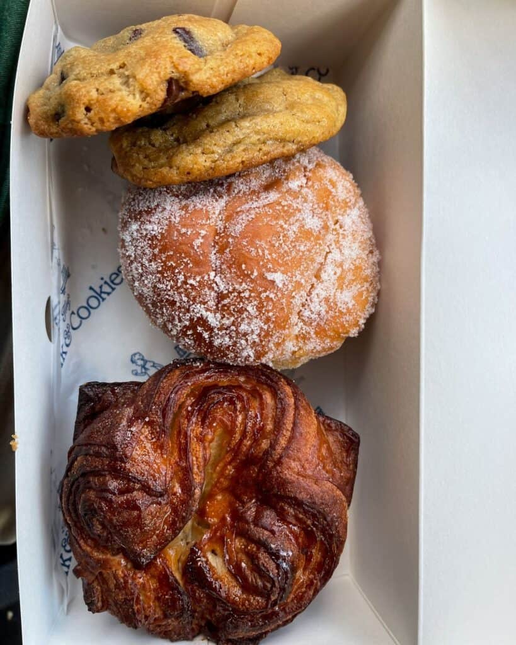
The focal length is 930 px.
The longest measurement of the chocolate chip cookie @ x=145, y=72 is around 8.3 cm.
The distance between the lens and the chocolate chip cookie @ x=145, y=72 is 29.7 cm.
